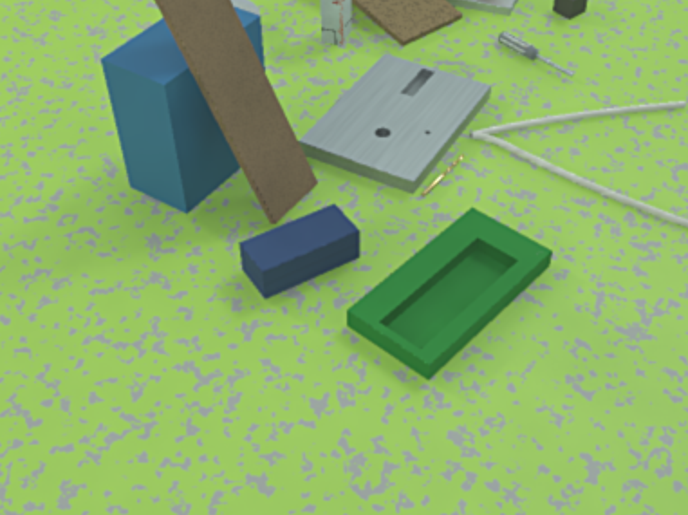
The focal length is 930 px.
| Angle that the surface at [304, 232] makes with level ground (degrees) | 0 deg |
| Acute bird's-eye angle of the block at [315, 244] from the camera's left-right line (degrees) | 32 deg |
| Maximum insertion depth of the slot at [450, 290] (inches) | 0.4 inches |
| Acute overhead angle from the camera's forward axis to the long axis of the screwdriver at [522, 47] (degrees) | 39 deg |
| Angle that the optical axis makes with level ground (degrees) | 44 deg |
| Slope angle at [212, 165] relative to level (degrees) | 90 deg |
